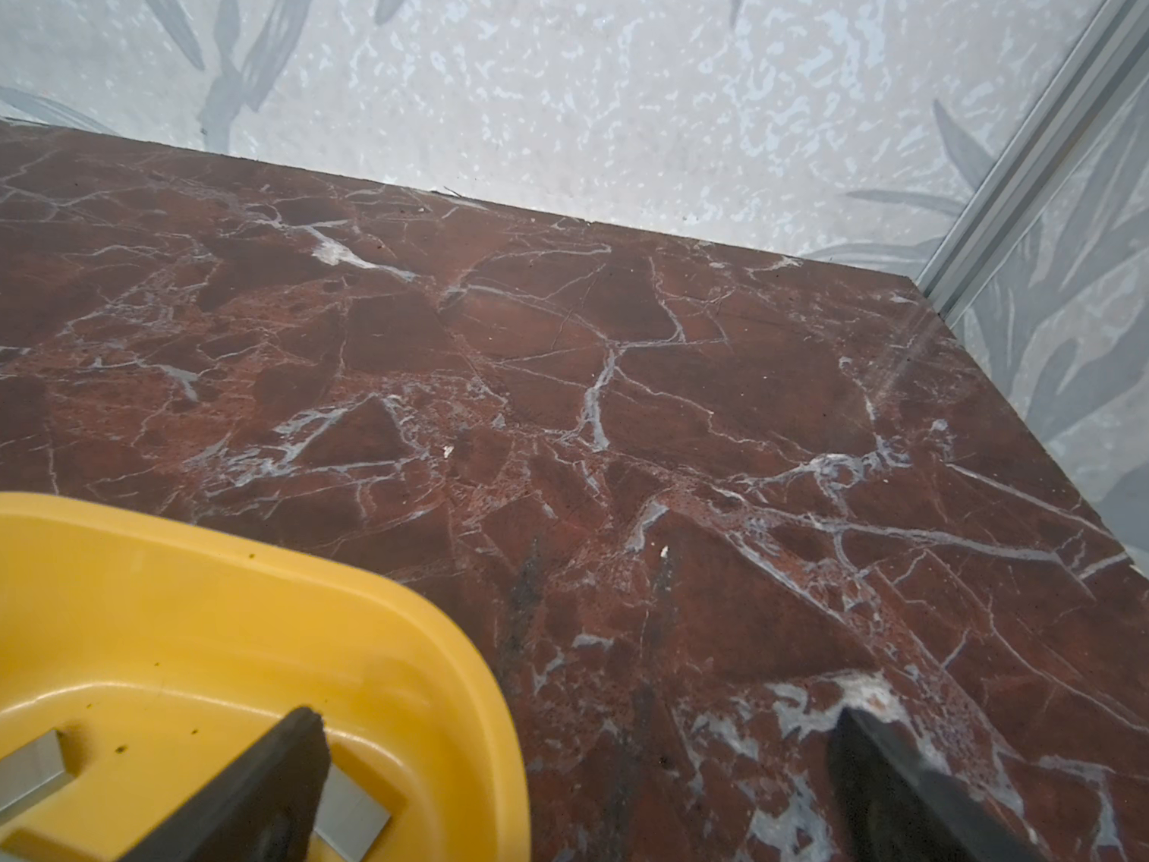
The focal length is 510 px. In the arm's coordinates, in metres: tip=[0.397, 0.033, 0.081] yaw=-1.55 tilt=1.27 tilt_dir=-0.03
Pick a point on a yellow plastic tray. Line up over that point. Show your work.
Yellow plastic tray: pixel (143, 633)
Where the gripper would land: (528, 824)
Offset right in the image ≈ -0.103 m
Offset up in the image ≈ 0.030 m
Image right, in the arm's axes = (cos(yaw), sin(yaw)) = (cos(-1.55), sin(-1.55)) = (0.021, -1.000)
Image up, in the arm's axes = (-sin(yaw), cos(yaw)) = (1.000, 0.021)
Move = offset right × image right + offset up × image up = -0.103 × (0.021, -1.000) + 0.030 × (1.000, 0.021) = (0.028, 0.104) m
New position = tip + move = (0.397, 0.033) + (0.028, 0.104) = (0.425, 0.137) m
Length of the move = √(0.028² + 0.104²) = 0.108 m
Lined up before the move (within 0.02 m)? 0.108 ≥ 0.02, so no
